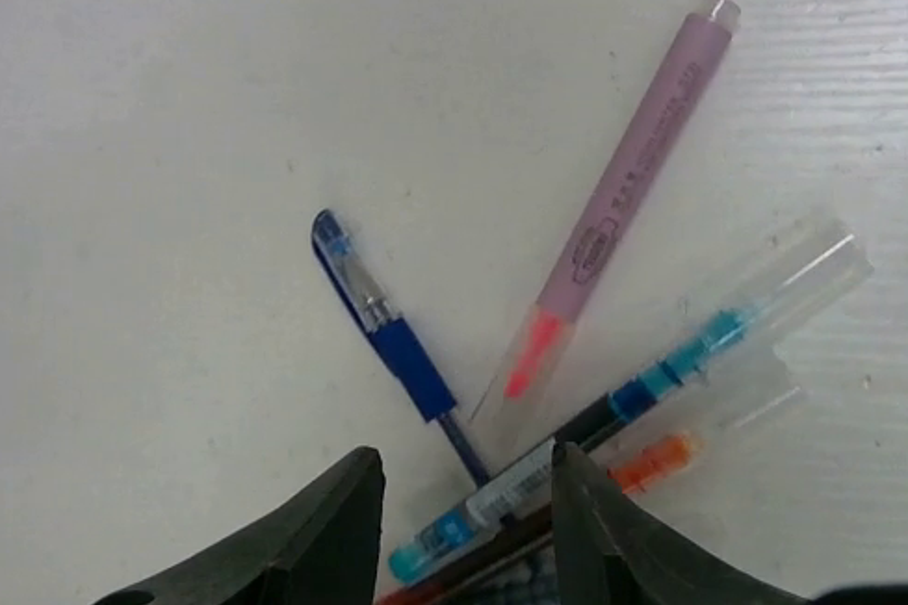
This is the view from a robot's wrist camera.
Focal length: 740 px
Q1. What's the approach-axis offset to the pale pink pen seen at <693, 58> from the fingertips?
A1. 8.0 centimetres

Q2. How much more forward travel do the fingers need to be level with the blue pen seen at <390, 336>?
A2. 5.0 centimetres

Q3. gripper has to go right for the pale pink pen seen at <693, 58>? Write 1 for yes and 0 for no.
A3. 1

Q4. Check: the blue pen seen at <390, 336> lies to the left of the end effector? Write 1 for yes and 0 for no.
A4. 1

